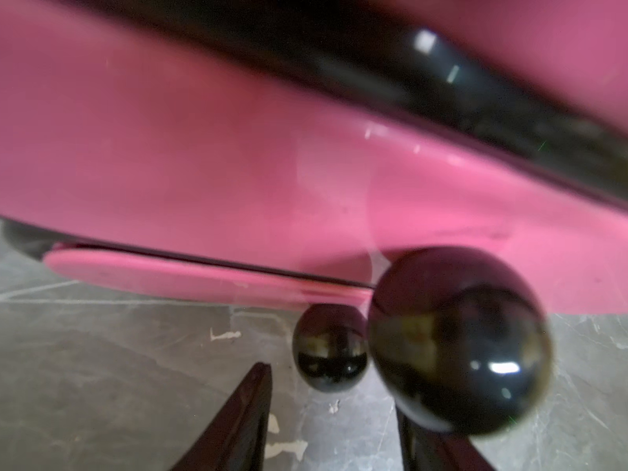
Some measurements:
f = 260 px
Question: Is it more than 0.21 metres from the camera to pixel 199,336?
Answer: No

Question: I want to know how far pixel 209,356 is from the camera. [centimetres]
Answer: That's 11.6 centimetres.

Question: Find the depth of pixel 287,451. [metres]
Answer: Depth: 0.114 metres.

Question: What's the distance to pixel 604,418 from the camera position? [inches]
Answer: Around 6.9 inches.

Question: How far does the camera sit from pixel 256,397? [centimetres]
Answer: Approximately 8.9 centimetres.

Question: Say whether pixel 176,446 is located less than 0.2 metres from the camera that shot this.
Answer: Yes

